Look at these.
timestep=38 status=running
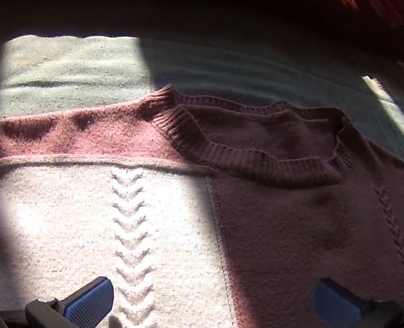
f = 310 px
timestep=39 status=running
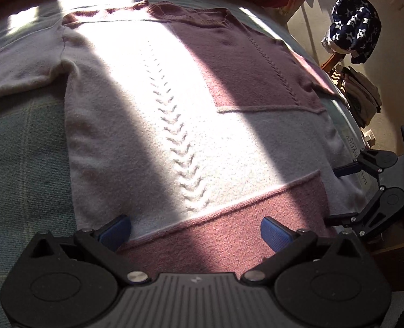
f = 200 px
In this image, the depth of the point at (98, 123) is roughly 15.5 centimetres.
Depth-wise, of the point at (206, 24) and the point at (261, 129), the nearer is the point at (261, 129).
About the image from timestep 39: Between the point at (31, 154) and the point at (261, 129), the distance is 23.9 centimetres.
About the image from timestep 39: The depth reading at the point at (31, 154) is 12.4 centimetres.
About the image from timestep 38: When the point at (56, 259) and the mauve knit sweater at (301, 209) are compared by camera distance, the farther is the mauve knit sweater at (301, 209).
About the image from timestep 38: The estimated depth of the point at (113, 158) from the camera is 21.2 centimetres.
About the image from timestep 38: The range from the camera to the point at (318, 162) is 24.8 centimetres.
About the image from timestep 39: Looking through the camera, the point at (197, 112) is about 20.0 centimetres away.
